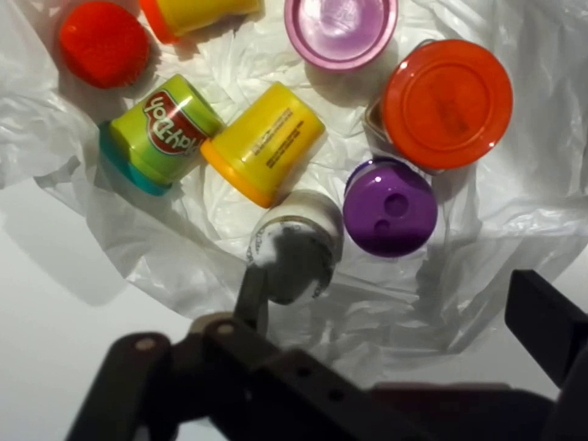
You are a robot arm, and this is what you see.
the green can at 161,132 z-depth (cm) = 23.9
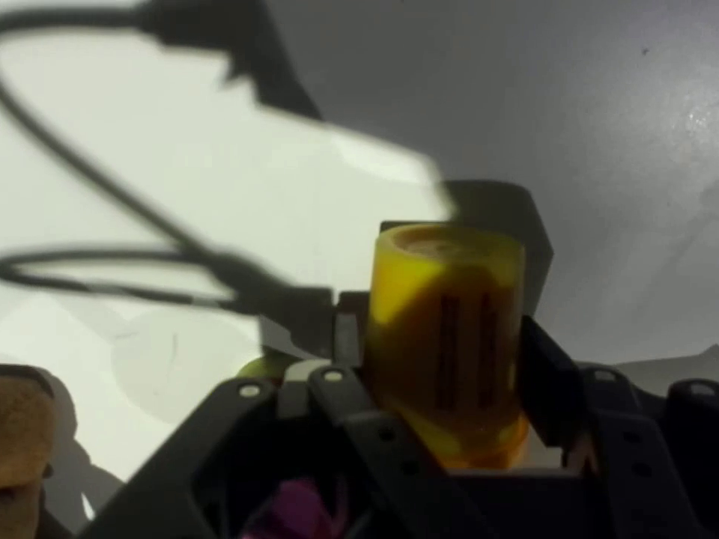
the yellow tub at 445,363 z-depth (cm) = 13.3
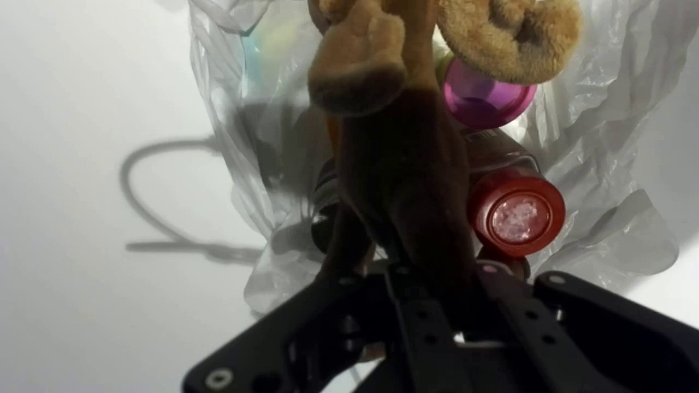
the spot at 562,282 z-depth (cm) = 11.9
